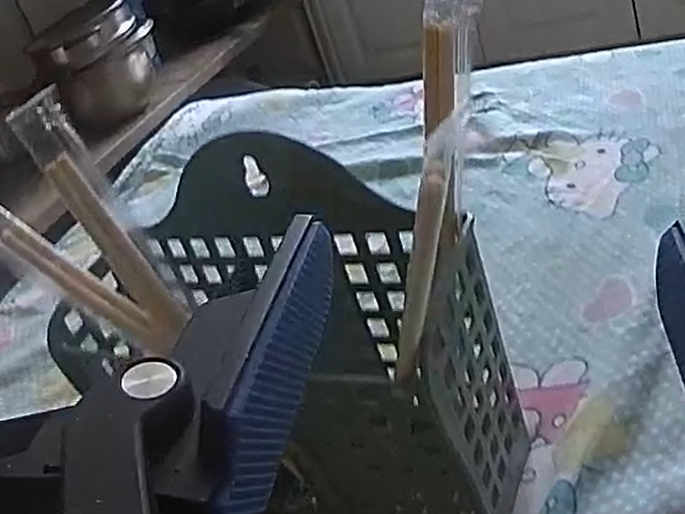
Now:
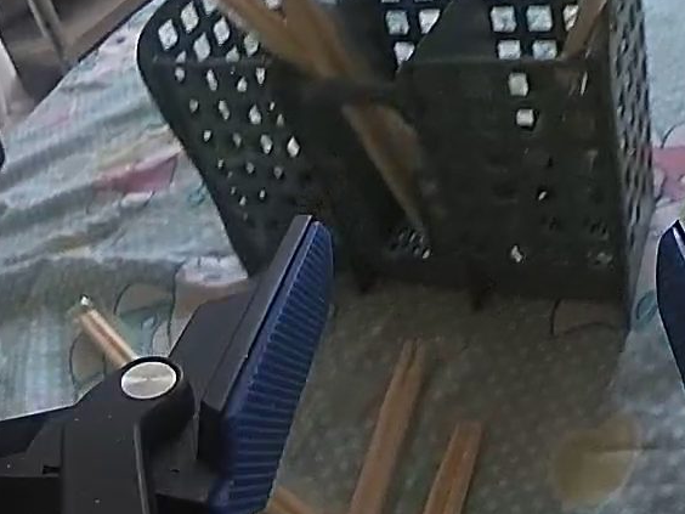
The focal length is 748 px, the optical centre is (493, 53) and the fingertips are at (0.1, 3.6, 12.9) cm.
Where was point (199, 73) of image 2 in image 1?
[96, 360]
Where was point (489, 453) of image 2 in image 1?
out of view
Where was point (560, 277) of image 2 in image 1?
out of view
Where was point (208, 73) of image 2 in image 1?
[104, 362]
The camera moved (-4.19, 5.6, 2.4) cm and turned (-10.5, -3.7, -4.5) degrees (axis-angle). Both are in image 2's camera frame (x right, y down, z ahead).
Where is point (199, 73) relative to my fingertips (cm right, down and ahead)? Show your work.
In image 1: (96, 360)
Lens distortion: too large to triangulate
Depth by eye ≈ 25.3 cm
Right of the camera ≈ -10.5 cm
Down from the camera ≈ 0.7 cm
From the fingertips = (right, down, depth) - fingertips = (-10.5, 0.7, 25.3) - (0.1, 3.6, 12.9) = (-10.6, -2.9, 12.4) cm
If I closed now, would that point be between the fingertips? no
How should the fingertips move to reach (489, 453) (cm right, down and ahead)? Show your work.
In image 1: out of view, so can't triangulate
Depth by eye ≈ 21.1 cm
Right of the camera ≈ -0.1 cm
Down from the camera ≈ 12.6 cm
From the fingertips = (right, down, depth) - fingertips = (-0.1, 12.6, 21.1) - (0.1, 3.6, 12.9) = (-0.2, 9.0, 8.2) cm
If I closed now, would that point be between the fingertips? no
